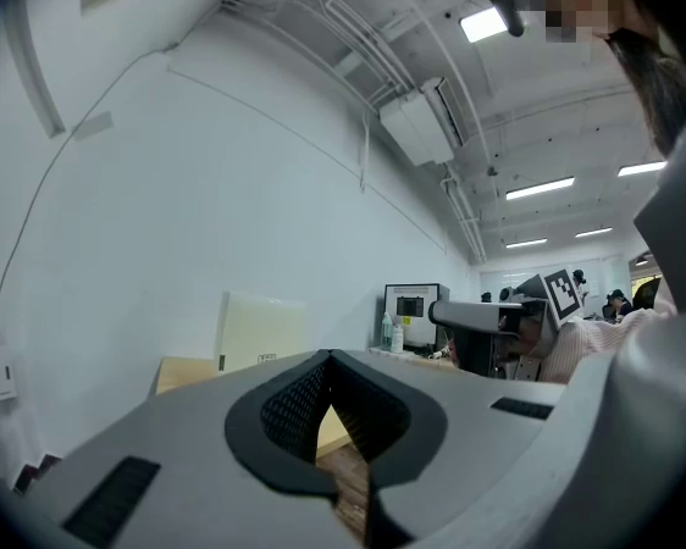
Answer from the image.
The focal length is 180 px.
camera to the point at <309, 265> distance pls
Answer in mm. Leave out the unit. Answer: 1031
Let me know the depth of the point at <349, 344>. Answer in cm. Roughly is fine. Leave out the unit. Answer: 125
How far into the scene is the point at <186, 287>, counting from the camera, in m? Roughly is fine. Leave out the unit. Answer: 0.60
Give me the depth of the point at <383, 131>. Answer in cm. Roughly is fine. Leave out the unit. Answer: 173
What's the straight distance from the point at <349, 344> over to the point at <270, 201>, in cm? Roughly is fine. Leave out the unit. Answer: 103
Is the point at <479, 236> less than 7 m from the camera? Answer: yes
